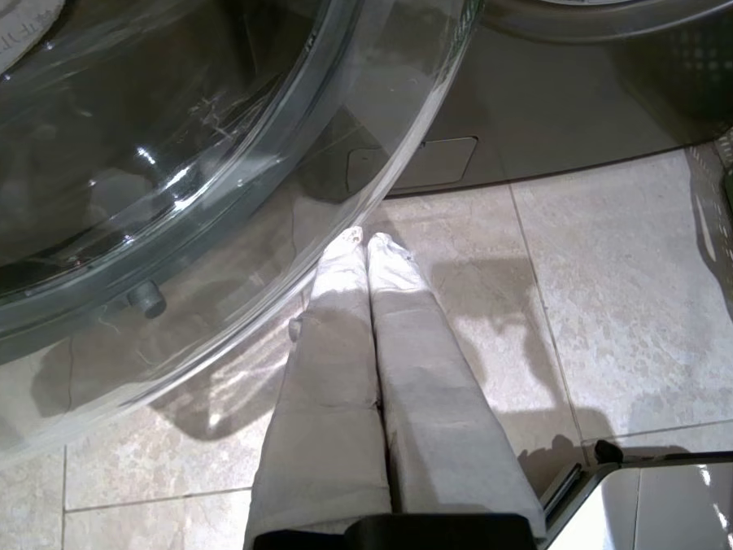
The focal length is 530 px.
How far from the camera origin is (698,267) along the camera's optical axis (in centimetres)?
79.3

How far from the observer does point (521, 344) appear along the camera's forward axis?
2.433 ft

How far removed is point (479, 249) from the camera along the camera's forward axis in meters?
0.788

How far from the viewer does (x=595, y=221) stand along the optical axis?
81.3 cm

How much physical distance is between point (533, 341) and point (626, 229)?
22.7cm

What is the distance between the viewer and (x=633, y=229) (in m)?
0.811

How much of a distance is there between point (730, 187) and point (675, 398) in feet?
1.050

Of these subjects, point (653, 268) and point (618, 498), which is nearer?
point (618, 498)

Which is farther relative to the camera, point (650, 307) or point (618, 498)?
point (650, 307)

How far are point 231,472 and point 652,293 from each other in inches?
24.50

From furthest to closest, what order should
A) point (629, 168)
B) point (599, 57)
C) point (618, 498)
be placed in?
point (629, 168) > point (599, 57) > point (618, 498)

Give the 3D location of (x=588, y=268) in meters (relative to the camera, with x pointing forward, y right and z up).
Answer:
(0.787, 0.312, 0.009)

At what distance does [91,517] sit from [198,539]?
0.461 feet

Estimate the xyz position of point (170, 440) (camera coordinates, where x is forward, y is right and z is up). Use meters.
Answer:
(0.668, -0.257, -0.217)

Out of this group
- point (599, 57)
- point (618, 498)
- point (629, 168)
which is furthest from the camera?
point (629, 168)

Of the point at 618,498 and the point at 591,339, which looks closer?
the point at 618,498

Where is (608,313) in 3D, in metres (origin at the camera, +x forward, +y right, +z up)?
(0.763, 0.329, -0.054)

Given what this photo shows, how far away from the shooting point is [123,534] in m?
0.628

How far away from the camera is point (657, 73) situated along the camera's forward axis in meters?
0.658

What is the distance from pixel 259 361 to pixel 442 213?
0.345 meters

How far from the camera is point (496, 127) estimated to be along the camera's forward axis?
26.62 inches

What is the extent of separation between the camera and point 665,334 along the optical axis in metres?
0.756

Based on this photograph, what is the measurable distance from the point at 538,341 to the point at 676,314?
0.195 metres
